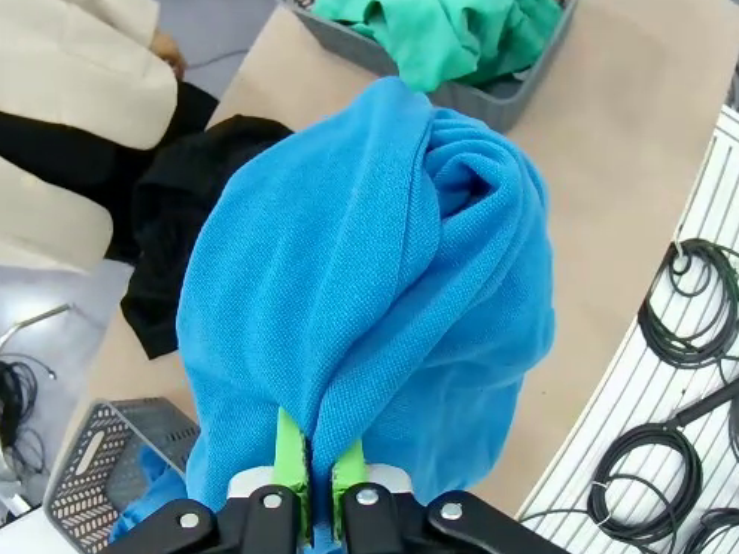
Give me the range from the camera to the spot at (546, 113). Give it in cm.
60.4 centimeters
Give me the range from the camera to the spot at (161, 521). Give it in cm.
9.0 centimeters
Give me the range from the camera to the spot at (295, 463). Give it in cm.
11.4 centimeters
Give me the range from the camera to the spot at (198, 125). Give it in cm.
89.2 centimeters
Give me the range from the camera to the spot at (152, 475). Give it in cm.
67.5 centimeters
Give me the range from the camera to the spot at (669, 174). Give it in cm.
56.9 centimeters
